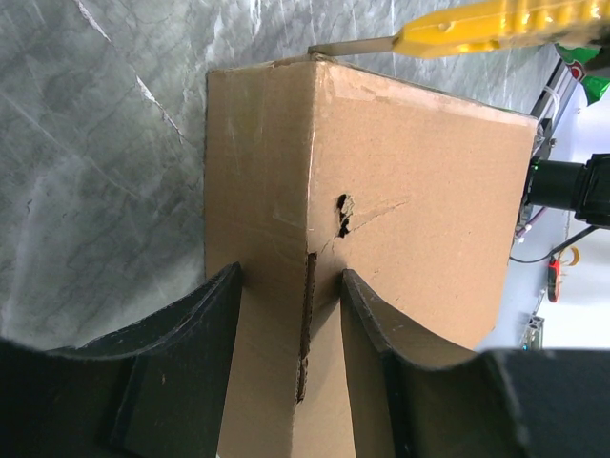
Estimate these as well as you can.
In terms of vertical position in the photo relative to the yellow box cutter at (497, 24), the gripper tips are further down.
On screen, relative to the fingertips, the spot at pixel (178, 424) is lower.
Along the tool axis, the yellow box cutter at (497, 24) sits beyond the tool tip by 0.6 centimetres.
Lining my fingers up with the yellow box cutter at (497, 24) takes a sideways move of 4.8 centimetres right.
